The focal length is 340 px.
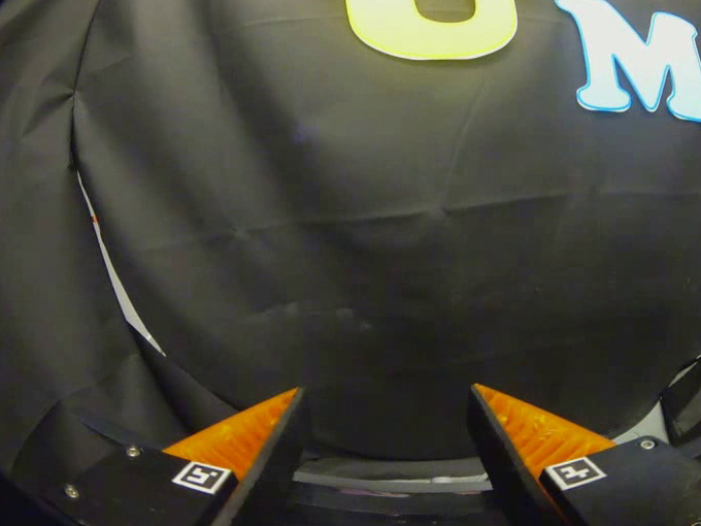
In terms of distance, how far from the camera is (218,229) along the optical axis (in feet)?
1.72

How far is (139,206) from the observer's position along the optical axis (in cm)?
47.2

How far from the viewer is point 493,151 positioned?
47.8 centimetres

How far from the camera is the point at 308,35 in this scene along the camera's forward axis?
40.6 centimetres

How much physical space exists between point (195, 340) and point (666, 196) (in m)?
0.99

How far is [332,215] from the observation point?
531 millimetres

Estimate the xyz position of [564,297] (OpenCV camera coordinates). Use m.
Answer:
(0.423, 0.082, 0.574)

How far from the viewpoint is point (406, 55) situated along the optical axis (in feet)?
1.38

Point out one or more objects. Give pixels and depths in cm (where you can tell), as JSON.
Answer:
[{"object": "lid", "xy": [391, 481]}, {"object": "black booth wall", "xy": [396, 211], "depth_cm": 52.7}]

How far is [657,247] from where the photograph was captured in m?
0.48

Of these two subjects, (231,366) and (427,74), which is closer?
(427,74)

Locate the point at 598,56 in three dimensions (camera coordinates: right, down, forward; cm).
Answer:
(42.2, -42.7, 36.0)

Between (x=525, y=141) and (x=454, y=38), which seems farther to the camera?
(x=525, y=141)

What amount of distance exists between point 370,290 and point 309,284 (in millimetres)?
107

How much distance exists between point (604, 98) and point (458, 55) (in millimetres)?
283

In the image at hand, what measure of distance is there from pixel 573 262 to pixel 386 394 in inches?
20.02

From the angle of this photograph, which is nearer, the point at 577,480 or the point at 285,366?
the point at 577,480

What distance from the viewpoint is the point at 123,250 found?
1.595 ft
